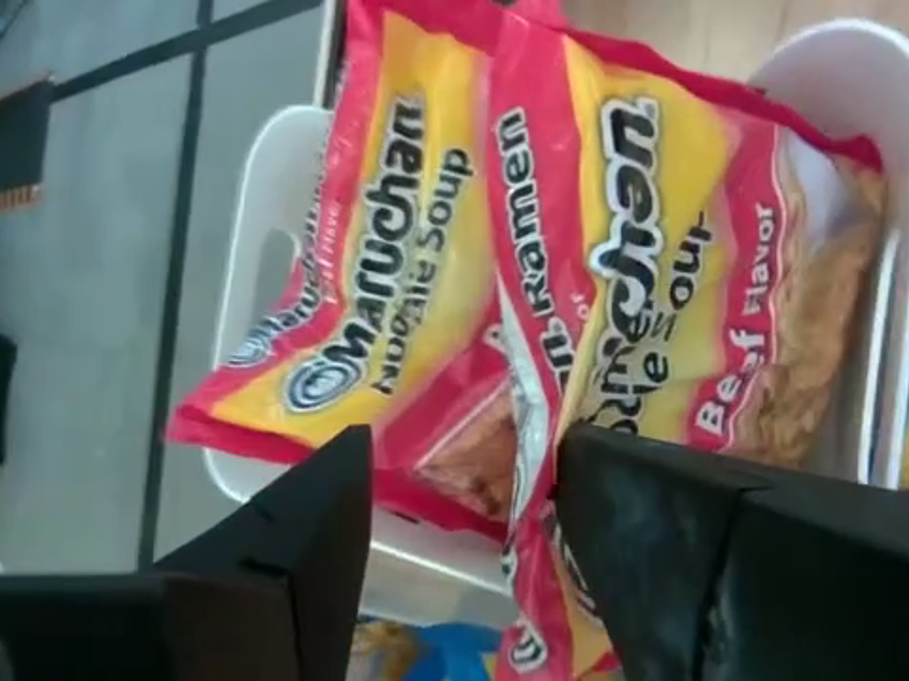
Prompt: Does moving the white bin at column 847, row 72 to the image centre require decreasing its x-coordinate?
Response: Yes.

Prompt: To get the white bin at column 847, row 72 centred in the shot as soon as possible, should the camera turn left or right?
Response: Right.

